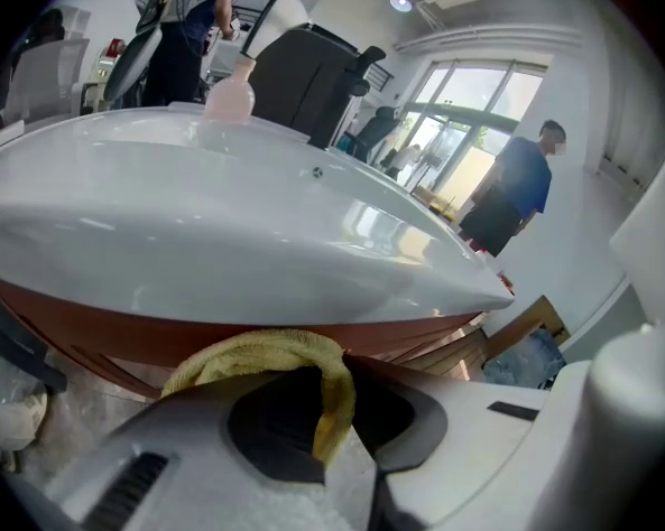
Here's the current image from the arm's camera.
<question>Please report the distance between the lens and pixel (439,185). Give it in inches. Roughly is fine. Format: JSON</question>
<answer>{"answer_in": 110}</answer>
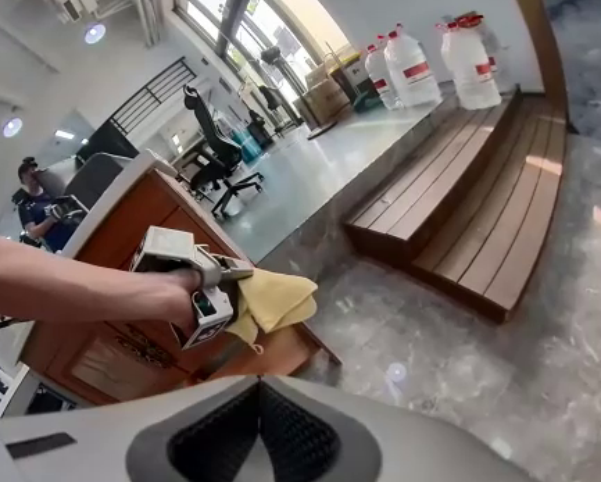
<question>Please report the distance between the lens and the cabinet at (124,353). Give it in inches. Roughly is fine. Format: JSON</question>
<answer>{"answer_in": 12}</answer>
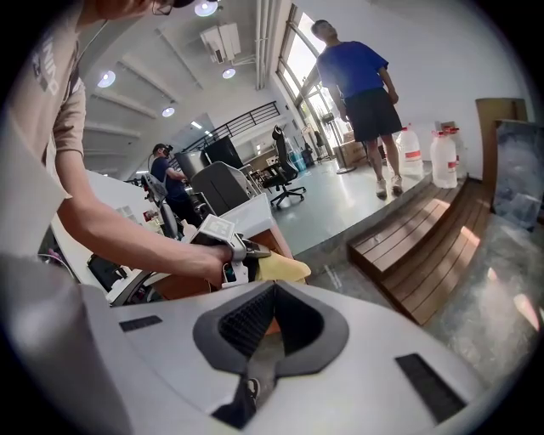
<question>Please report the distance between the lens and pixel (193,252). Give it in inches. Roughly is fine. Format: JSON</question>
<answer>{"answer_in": 8}</answer>
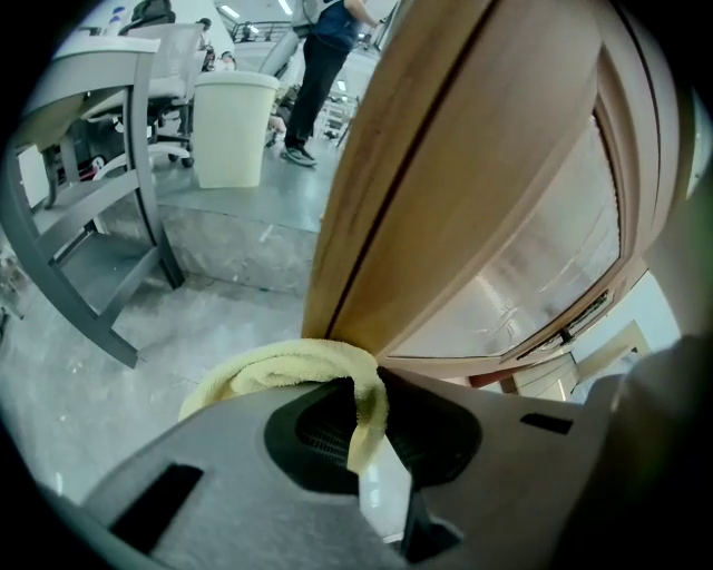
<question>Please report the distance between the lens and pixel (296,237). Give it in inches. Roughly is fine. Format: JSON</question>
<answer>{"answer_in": 18}</answer>
